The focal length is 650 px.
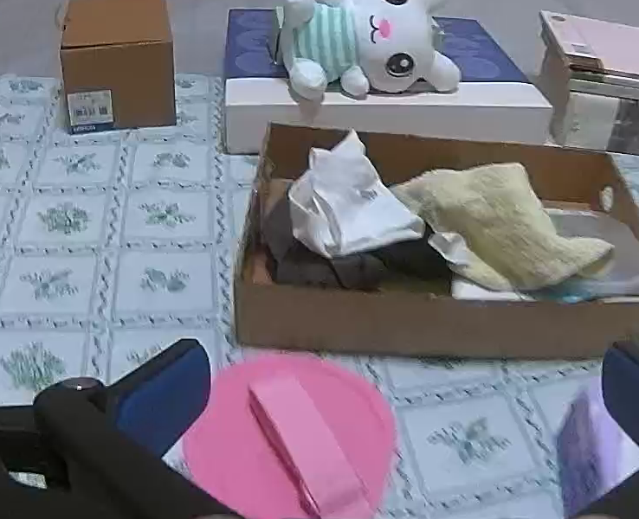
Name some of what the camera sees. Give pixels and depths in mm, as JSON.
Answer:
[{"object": "white plush toy", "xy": [367, 41], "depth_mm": 621}, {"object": "purple soft pack", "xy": [585, 448], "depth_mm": 365}, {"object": "open cardboard box", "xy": [451, 325], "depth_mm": 448}, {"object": "pink lidded container", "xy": [291, 438], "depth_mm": 255}, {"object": "flat blue-and-white box", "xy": [389, 110], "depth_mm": 651}, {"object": "small brown carton", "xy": [118, 58], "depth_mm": 627}]

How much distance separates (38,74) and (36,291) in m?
0.39

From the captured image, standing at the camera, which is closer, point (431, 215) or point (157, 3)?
point (431, 215)

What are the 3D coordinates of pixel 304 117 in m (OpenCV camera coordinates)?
(-0.017, -0.143, 0.643)

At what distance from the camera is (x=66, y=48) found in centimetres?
60.5

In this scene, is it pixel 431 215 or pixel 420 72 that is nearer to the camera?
pixel 431 215

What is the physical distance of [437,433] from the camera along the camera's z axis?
429 mm

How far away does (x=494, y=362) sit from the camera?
1.563ft

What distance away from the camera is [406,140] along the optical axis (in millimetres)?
593

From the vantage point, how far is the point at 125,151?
65.0 centimetres

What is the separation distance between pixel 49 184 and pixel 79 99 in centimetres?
10.7

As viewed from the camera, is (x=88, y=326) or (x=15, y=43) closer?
(x=88, y=326)

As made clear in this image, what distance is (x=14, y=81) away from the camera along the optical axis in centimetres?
73.6

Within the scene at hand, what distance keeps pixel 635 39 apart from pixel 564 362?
51.3cm

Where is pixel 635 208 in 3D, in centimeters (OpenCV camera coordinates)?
(27.9, -4.2, 52.6)

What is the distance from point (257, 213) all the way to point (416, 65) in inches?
9.94

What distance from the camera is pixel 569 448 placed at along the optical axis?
15.44 inches

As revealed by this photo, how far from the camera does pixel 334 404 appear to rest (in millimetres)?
284
